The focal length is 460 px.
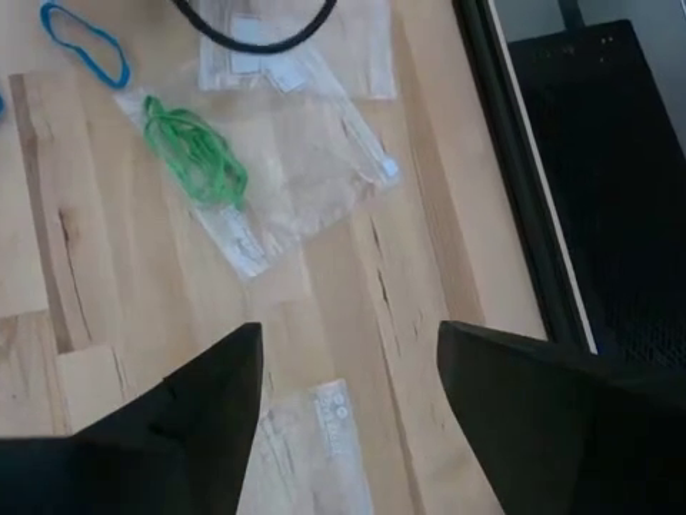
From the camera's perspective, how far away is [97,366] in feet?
0.95

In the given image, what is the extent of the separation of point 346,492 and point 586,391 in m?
0.30

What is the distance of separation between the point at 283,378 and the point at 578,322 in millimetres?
237

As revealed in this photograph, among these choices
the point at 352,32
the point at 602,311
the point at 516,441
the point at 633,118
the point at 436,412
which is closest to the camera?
the point at 516,441

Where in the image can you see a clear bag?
(290,193)

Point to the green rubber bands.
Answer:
(196,149)

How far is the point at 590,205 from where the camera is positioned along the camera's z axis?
610mm

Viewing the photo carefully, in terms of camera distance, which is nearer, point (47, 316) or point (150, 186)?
point (47, 316)

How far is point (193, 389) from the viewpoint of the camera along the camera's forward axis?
0.07 metres

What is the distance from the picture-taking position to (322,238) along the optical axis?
34.9 cm

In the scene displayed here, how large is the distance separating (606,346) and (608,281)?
81 millimetres

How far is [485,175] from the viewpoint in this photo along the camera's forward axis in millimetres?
399

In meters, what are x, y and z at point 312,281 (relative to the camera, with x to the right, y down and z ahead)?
(-0.023, 0.017, 0.342)

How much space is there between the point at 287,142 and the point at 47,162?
0.17 meters

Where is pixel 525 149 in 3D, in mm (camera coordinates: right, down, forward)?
(148, -88, 391)

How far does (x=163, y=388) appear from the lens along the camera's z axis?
2.70 inches

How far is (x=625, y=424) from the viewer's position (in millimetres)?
60

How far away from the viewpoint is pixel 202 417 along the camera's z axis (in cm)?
6.0

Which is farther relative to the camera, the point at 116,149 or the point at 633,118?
the point at 633,118
